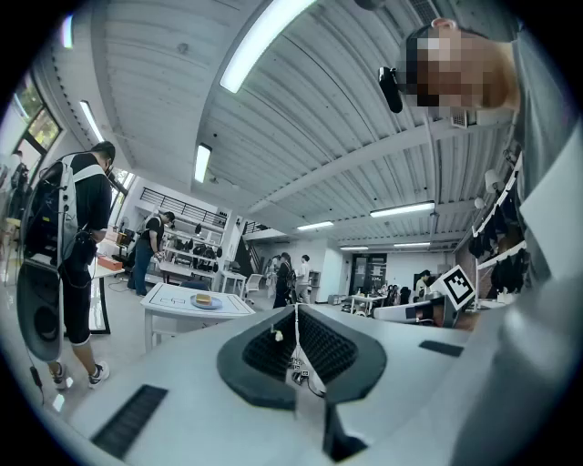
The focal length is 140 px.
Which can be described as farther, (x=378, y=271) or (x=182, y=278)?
(x=378, y=271)

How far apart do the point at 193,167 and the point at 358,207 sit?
3788mm

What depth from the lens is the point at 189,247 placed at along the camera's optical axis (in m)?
2.869

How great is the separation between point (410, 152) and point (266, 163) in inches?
89.70

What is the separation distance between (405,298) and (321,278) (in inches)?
128.78

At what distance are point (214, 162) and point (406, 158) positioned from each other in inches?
132.08

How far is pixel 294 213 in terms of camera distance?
13.663ft

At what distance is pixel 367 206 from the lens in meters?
2.981

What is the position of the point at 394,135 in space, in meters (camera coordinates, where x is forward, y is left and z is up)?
(1.220, -1.222, 1.238)

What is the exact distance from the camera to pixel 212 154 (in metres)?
2.125

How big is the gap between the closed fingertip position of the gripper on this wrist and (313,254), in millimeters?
5366

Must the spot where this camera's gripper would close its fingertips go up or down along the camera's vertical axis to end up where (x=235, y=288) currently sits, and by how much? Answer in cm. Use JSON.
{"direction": "down", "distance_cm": 153.2}

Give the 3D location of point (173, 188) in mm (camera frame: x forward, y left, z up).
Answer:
(3011, 3385, 1345)

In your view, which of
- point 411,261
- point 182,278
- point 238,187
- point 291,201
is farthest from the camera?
point 411,261

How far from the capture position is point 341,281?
547.1cm

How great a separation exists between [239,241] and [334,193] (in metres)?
4.826

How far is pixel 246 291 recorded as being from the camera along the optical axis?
11.146 ft

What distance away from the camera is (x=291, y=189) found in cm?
268.6

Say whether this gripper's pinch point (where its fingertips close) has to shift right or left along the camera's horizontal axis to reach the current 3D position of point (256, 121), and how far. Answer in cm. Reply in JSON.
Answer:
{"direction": "left", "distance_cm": 50.6}

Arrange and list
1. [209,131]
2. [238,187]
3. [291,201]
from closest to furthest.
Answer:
[209,131]
[238,187]
[291,201]

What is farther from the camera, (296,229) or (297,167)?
(296,229)

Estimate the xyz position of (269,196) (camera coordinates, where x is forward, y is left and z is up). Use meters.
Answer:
(3.353, 0.632, 1.024)

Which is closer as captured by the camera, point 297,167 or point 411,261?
point 297,167

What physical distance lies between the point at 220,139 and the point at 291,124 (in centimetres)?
120.5

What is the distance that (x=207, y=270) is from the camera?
11.928 feet

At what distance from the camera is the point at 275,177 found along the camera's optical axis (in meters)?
2.631

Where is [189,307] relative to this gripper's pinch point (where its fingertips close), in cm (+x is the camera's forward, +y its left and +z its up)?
(61.5, 70.9, -41.8)
